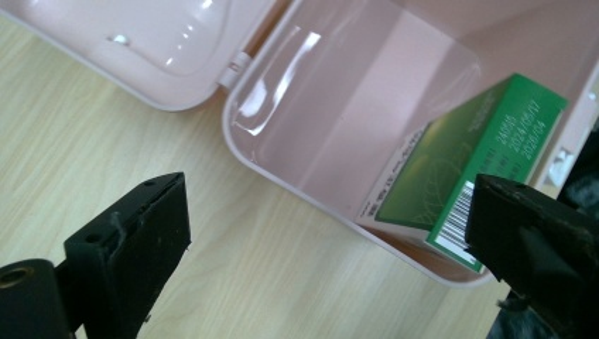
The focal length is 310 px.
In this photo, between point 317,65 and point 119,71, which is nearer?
point 119,71

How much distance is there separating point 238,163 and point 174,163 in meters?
0.056

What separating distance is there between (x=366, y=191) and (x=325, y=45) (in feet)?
0.462

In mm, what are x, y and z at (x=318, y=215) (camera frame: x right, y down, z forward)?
(17, 41, 274)

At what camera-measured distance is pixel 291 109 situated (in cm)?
27.9

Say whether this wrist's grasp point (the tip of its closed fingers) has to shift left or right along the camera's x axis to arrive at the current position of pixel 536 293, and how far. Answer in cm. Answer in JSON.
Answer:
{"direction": "right", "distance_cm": 4.3}

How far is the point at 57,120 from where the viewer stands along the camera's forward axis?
0.878ft

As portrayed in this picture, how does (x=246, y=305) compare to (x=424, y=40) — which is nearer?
(x=246, y=305)

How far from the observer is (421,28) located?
11.60 inches

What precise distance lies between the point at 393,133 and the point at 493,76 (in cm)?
11.6

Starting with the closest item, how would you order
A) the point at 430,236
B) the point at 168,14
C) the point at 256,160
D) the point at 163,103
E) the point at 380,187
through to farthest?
the point at 430,236 < the point at 163,103 < the point at 168,14 < the point at 380,187 < the point at 256,160

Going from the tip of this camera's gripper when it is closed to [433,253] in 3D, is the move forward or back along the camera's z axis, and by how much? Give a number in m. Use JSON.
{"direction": "forward", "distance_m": 0.032}

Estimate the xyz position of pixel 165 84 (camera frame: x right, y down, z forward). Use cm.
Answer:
(-7.5, -4.8, 17.2)

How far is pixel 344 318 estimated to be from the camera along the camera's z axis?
268 millimetres

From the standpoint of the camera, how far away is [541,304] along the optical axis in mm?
66

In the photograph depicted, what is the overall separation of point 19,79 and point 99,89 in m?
0.069

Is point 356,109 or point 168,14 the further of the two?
point 356,109

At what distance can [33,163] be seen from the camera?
0.865ft

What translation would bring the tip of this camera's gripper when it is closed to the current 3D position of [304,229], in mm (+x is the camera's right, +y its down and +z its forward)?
(-5, 46, 159)

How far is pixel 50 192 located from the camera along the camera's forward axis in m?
0.262

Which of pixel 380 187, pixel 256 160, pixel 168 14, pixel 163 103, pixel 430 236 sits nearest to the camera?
pixel 430 236

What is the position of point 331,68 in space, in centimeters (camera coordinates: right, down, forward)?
(3.0, -9.4, 28.5)

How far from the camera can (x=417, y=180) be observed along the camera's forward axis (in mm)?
184

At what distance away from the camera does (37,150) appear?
0.265m

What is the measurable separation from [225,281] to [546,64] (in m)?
0.299

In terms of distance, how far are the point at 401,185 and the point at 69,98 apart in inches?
11.41

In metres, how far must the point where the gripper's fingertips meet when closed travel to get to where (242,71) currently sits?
0.075
